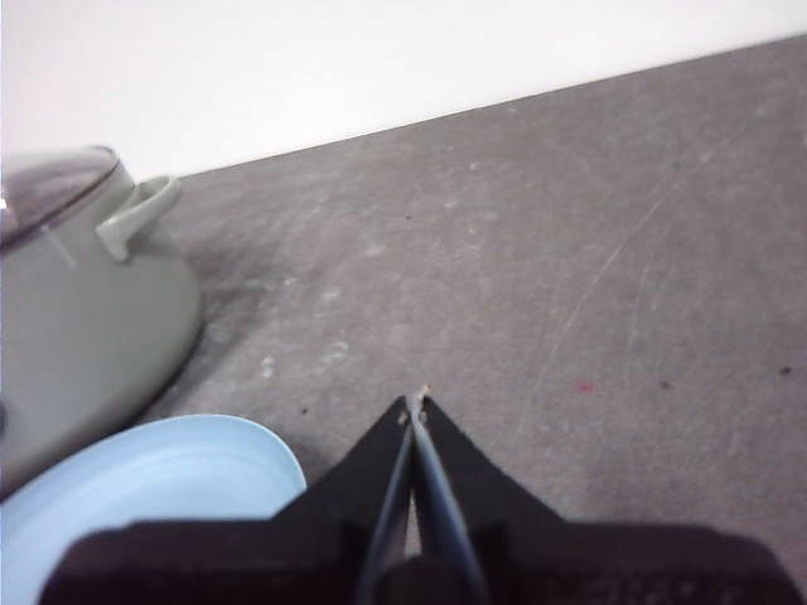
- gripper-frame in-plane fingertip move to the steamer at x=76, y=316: left: 185 millimetres / down: 50 millimetres
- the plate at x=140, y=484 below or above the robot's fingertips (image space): below
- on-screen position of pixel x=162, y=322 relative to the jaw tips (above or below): above
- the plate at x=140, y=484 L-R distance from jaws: left: 148 millimetres
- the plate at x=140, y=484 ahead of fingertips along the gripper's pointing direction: 139 millimetres
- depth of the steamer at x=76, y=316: 315 millimetres
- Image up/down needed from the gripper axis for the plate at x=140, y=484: down
